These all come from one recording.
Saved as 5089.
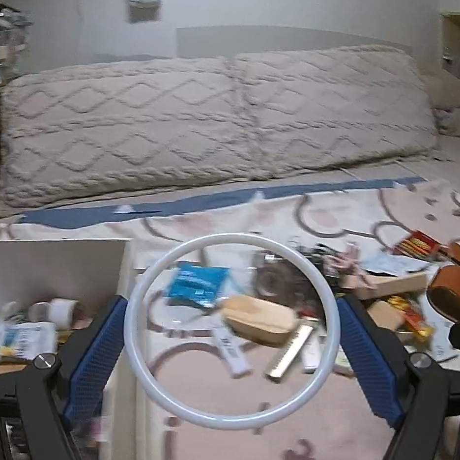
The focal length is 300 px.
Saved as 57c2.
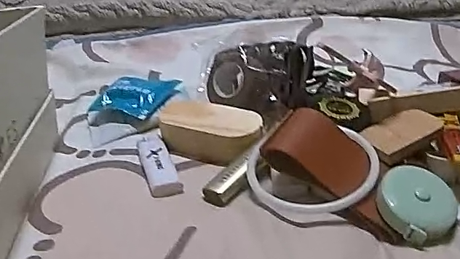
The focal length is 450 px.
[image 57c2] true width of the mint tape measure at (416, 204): 5 centimeters
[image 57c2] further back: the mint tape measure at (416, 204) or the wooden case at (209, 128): the wooden case
